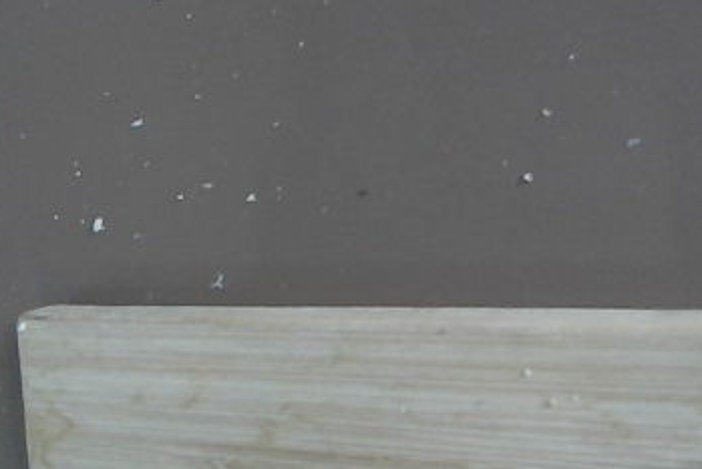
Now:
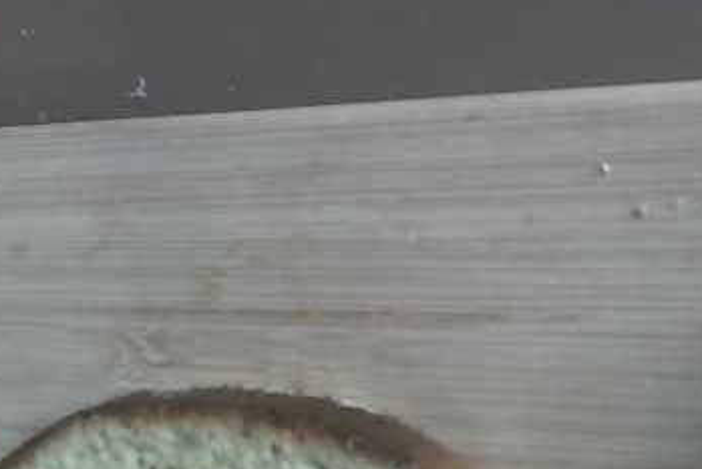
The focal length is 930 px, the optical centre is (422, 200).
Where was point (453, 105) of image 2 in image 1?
[429, 323]
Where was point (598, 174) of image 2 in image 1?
[522, 376]
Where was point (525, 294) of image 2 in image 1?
[477, 452]
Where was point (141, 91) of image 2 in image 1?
[220, 283]
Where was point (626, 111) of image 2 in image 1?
[541, 336]
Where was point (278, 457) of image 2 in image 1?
out of view
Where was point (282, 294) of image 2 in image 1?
[317, 442]
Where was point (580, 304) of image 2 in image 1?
[512, 461]
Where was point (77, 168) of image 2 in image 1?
[177, 347]
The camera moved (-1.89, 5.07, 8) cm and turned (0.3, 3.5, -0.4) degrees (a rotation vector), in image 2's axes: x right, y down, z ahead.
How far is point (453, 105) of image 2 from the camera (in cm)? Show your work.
Match in image 1: (429, 323)
Lens distortion: small
Without the rotation = (429, 323) rotated by (-0.3, -3.5, 0.4) degrees = (371, 328)
Disparity in y = 328 - 105 = 223 px
Pixels from centre = 328 - 200 = 128 px
Depth = (focal length * move down - pixels from centre * move ahead) / disparity = (930 * 5.07 - 128 * 8) / 223 = (4715.1 - 1024) / 223 = 3691.1 / 223 = 16.6 cm
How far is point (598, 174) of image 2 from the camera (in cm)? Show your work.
Match in image 1: (522, 376)
Lens distortion: small
Without the rotation = (522, 376) rotated by (-0.3, -3.5, 0.4) degrees = (464, 381)
Disparity in y = 381 - 174 = 207 px
Pixels from centre = 381 - 200 = 181 px
Depth = (focal length * move down - pixels from centre * move ahead) / disparity = (930 * 5.07 - 181 * 8) / 207 = (4715.1 - 1448) / 207 = 3267.1 / 207 = 15.8 cm
